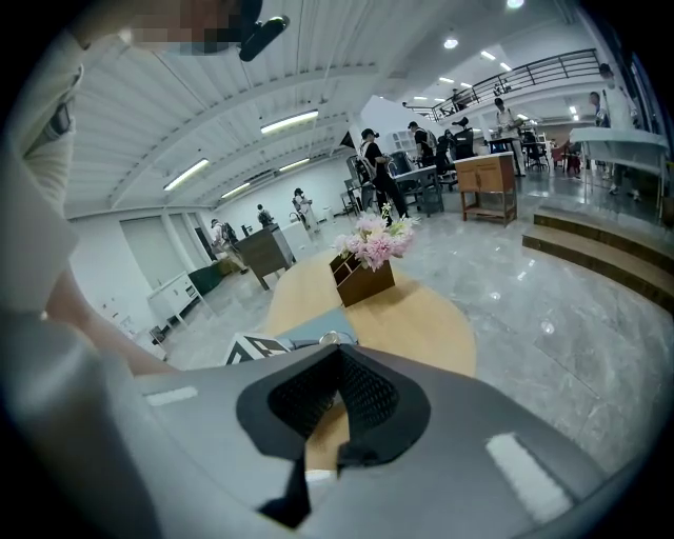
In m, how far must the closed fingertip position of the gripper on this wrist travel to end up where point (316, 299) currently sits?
0.432

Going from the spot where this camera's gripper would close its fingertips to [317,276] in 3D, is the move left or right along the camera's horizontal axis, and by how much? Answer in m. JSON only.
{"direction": "left", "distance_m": 0.090}

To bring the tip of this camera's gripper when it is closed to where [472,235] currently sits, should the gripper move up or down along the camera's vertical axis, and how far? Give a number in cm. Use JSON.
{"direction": "up", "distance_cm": 38.2}

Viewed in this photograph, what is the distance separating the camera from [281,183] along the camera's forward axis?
4.367 meters

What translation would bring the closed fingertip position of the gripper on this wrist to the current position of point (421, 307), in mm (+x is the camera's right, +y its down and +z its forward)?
(193, 37, 224)

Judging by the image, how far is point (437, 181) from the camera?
202.4 cm

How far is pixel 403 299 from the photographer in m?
0.377

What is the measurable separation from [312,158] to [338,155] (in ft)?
2.731

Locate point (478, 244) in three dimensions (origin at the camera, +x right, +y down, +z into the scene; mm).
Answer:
(1235, -206, 1138)

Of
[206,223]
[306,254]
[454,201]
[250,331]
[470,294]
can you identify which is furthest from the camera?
[206,223]

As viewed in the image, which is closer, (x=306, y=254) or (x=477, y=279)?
(x=477, y=279)

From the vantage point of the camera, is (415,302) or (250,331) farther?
(250,331)

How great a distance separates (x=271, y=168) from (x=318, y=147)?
1577 millimetres

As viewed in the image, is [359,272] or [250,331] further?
[250,331]

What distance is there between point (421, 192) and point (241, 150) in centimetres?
396.1

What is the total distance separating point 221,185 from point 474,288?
19.867ft

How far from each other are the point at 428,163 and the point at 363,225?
9.626 ft

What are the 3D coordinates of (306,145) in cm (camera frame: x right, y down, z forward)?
(-99.2, -375.5, 413.0)

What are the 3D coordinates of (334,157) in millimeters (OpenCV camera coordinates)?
(-155, -3456, 4379)

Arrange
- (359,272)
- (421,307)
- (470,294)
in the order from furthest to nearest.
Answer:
(470,294)
(359,272)
(421,307)

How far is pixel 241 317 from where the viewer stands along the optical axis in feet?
5.120

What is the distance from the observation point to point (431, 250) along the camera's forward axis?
1.365m

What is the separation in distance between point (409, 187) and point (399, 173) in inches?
15.19

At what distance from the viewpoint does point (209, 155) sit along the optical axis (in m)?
2.361

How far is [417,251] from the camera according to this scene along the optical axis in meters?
1.447

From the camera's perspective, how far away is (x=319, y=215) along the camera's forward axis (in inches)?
192.01

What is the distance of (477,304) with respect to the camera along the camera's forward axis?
0.698 meters
